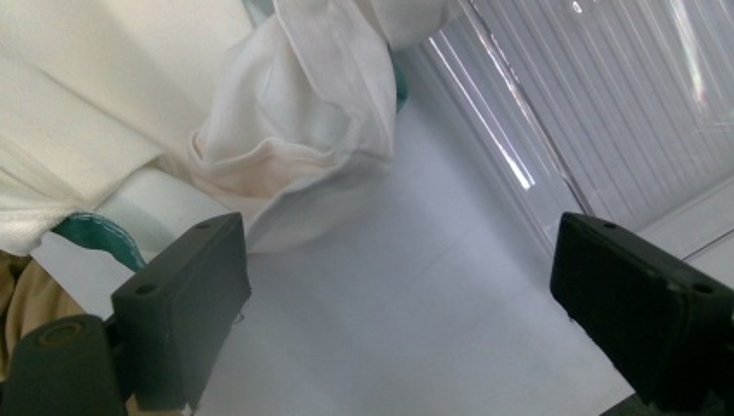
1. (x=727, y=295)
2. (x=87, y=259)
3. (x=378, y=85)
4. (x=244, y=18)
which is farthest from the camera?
(x=87, y=259)

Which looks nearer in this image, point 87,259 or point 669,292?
point 669,292

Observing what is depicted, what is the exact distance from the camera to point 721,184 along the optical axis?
20.8cm

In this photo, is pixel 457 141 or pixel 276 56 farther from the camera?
pixel 457 141

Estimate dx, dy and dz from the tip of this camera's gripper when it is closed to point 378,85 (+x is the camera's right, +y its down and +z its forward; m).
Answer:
(-0.005, -0.050, 0.022)

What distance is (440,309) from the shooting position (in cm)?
22.5

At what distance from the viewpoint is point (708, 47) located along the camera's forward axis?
194mm

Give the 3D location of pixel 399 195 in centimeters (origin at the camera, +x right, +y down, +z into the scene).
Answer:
(1.8, -0.7, 21.1)

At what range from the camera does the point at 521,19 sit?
192 millimetres

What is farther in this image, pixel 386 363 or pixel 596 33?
pixel 386 363

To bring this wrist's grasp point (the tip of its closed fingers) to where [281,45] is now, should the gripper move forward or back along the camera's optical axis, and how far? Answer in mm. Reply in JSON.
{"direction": "forward", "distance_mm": 25}

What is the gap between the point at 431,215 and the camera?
0.700 feet

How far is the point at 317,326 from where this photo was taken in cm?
22.9

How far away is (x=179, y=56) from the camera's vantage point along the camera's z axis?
19.5cm

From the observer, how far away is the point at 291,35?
3.96 inches

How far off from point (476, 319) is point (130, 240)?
0.611ft

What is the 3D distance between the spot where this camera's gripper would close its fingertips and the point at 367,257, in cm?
10.9

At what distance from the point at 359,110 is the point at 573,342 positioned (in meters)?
0.210

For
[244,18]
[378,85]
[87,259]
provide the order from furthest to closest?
[87,259] > [244,18] > [378,85]

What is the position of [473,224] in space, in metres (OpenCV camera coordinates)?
(0.061, 0.010, 0.214)

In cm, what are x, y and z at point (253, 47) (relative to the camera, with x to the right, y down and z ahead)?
(-4.3, -6.1, 14.4)

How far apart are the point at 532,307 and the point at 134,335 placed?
8.50 inches

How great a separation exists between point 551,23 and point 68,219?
22.6cm

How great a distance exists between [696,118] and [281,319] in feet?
0.848

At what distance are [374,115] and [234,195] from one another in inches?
3.57

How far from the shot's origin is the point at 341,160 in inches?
3.87

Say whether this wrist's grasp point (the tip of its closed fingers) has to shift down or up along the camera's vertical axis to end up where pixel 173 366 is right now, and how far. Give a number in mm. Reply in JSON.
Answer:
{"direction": "down", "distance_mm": 21}
